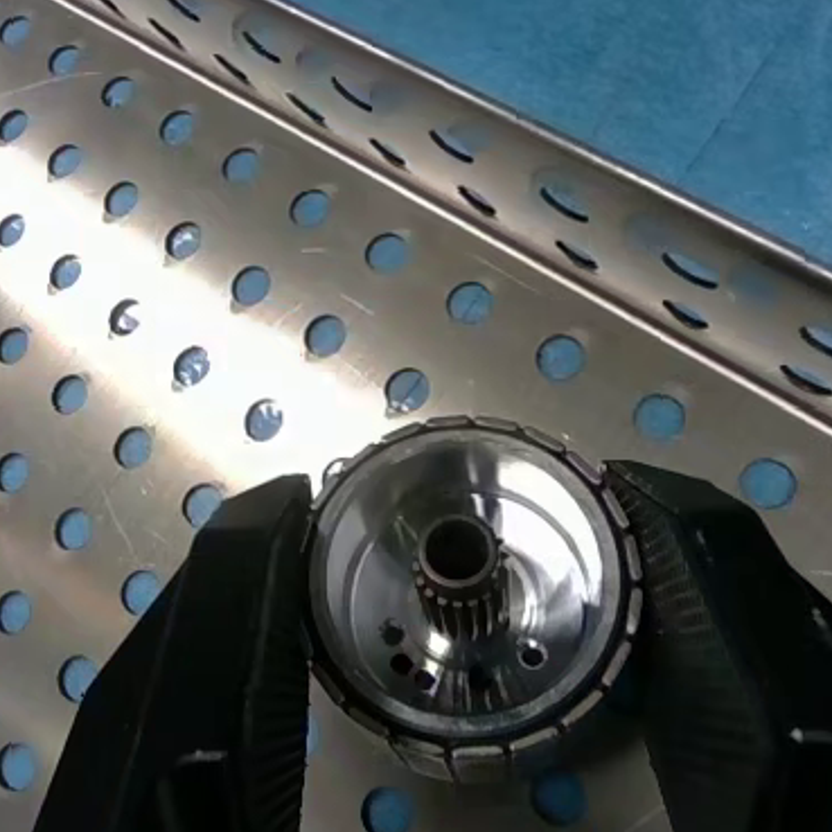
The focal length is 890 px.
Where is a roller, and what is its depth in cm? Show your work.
Pixel: (474, 598)
Edge pixels: (475, 420), (475, 767)
Apparent span = 767 − 420 = 347 px
True span ≈ 3.7 cm
Depth = focal length × true span / apparent span = 890 × 3.7 / 347 = 9.5 cm
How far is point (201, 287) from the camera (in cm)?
15.1
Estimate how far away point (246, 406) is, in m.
0.14
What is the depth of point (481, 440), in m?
0.10
